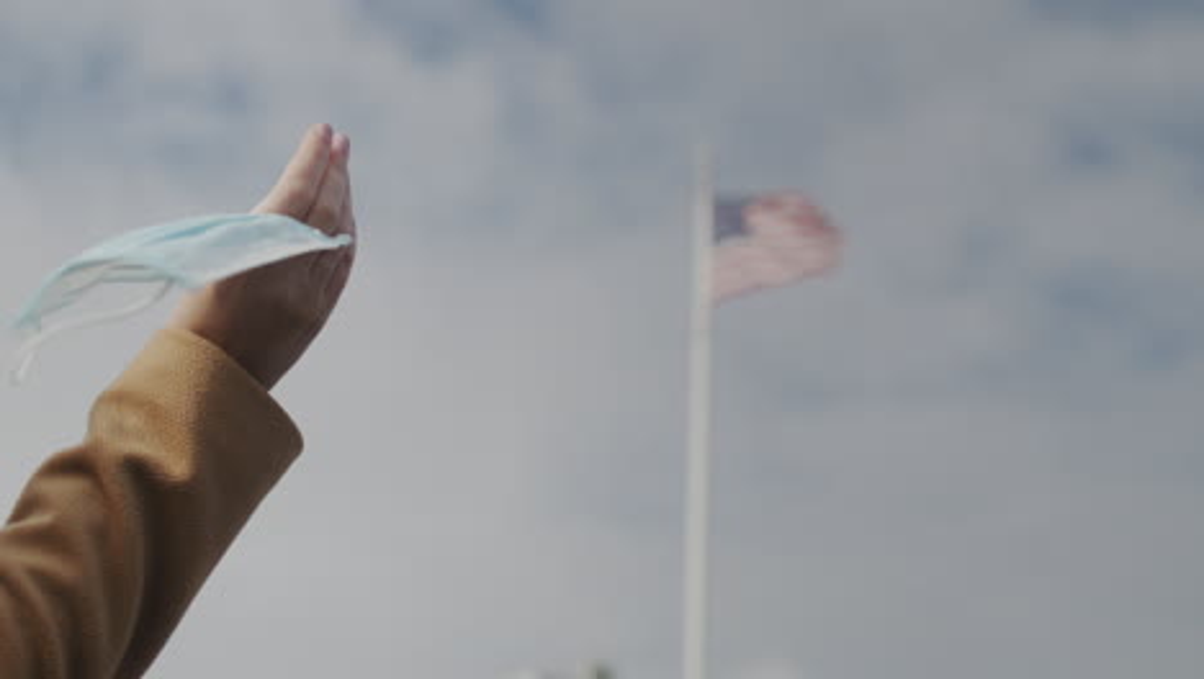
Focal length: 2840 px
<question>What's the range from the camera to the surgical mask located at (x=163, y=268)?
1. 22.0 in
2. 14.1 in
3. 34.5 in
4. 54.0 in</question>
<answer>4</answer>
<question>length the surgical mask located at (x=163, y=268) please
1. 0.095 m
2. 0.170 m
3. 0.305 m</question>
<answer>2</answer>
